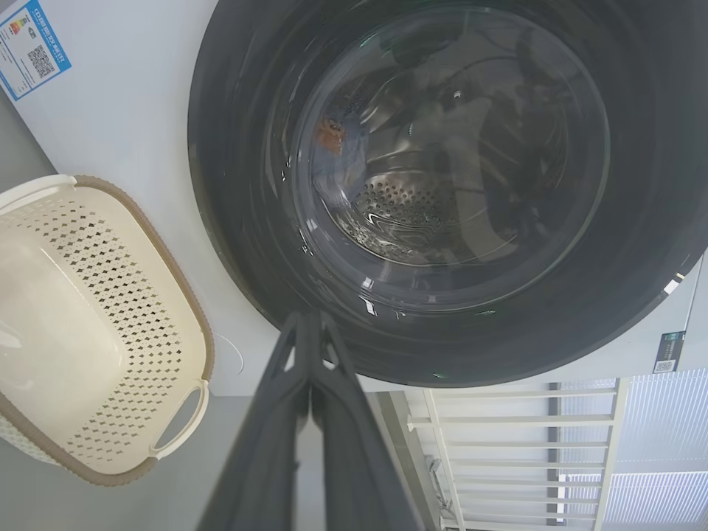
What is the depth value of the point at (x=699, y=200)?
0.294 m
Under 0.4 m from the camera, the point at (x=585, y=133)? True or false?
true
